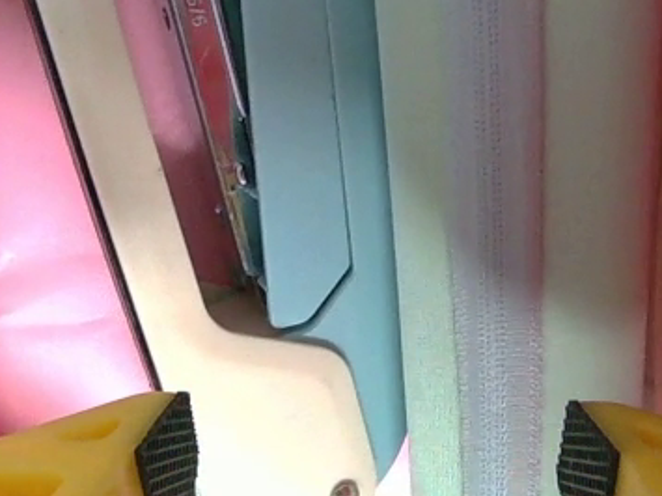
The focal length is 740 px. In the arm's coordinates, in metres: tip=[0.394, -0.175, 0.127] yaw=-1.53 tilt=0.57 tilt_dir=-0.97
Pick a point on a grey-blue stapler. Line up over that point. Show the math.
Grey-blue stapler: at (293, 51)
Where the gripper would land: (252, 310)
Gap right in the image ≈ 0.009 m
Gap up in the image ≈ 0.048 m
Image right, in the arm's axes = (cos(yaw), sin(yaw)) = (cos(-1.53), sin(-1.53)) = (0.041, -0.999)
Image up, in the arm's axes = (-sin(yaw), cos(yaw)) = (0.999, 0.041)
Move = gap right × image right + gap up × image up = 0.009 × (0.041, -0.999) + 0.048 × (0.999, 0.041) = (0.048, -0.007) m
New position = tip + move = (0.394, -0.175) + (0.048, -0.007) = (0.442, -0.182) m
Distance to move = √(0.048² + (-0.007)²) = 0.049 m
Lined up to begin with (within 0.02 m)? 0.049 ≥ 0.02, so no
